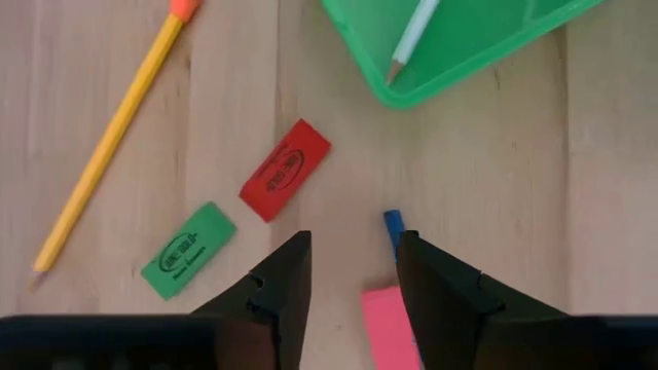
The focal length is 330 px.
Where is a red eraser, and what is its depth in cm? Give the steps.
Position in the image: (285, 169)
Edges: (252, 209), (317, 132)
Size in the image = sqrt((317 - 252)^2 + (209 - 132)^2) = 101 px
Real size ≈ 4.9 cm
Depth = focal length * real size / size in the image = 330 * 4.9 / 101 = 16.0 cm
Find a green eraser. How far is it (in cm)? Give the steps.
Position in the image: (189, 250)
Edges: (152, 287), (224, 213)
Size in the image = sqrt((224 - 152)^2 + (287 - 213)^2) = 103 px
Real size ≈ 5.1 cm
Depth = focal length * real size / size in the image = 330 * 5.1 / 103 = 16.3 cm
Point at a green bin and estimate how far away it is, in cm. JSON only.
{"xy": [451, 41], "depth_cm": 15.7}
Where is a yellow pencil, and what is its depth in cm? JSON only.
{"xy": [108, 139], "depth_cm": 17.0}
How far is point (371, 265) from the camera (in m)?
0.158
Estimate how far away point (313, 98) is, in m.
0.166
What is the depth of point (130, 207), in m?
0.173
